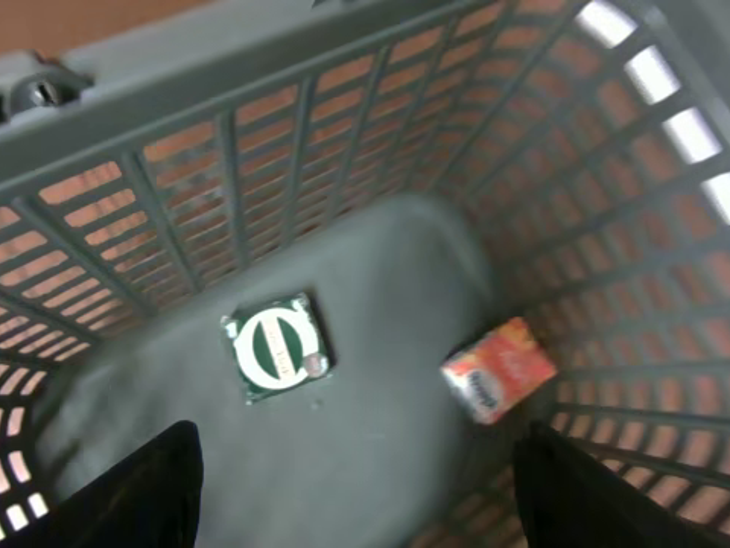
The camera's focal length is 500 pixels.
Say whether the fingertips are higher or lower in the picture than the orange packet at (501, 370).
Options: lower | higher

lower

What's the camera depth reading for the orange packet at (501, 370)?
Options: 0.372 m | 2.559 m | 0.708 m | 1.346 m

0.372 m

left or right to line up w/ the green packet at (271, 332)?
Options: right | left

left

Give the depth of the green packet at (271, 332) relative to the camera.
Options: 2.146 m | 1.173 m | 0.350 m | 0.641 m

0.350 m

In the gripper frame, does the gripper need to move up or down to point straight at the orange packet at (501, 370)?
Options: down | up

down

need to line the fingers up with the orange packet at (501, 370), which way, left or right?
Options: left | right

right

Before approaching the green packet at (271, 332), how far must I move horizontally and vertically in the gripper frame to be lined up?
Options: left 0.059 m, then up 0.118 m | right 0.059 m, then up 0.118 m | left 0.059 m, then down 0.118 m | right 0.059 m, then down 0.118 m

left 0.059 m, then down 0.118 m

